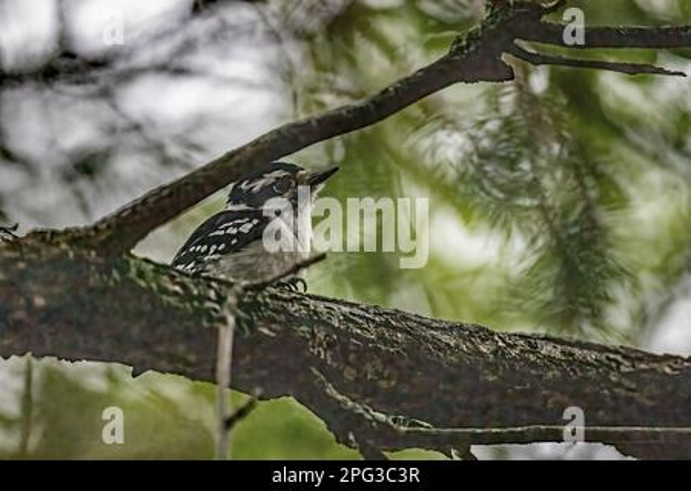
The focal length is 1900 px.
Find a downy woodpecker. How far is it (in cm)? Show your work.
Position in the image: (257, 226)
Edge pixels: (192, 273), (337, 168)
Size in pixels = sqrt((337 - 192)^2 + (273 - 168)^2) = 179 px
Real size: about 13.4 cm
Distance = focal length * real size / size in pixels = 1900 * 13.4 / 179 = 142.2 cm
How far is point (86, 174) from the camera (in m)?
1.213
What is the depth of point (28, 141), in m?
1.192
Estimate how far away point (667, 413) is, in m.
1.251
